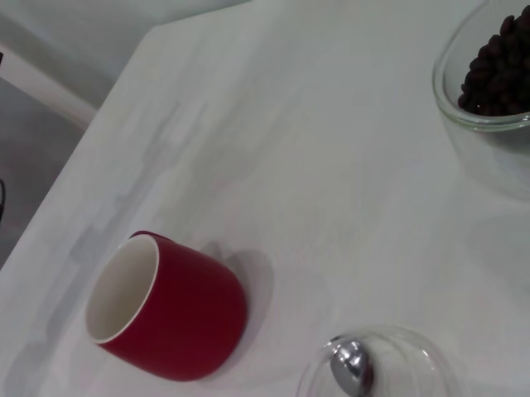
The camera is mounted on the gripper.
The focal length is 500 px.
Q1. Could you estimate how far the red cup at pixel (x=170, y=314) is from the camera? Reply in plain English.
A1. The depth of the red cup at pixel (x=170, y=314) is 314 millimeters.

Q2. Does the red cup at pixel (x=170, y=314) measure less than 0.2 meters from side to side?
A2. yes

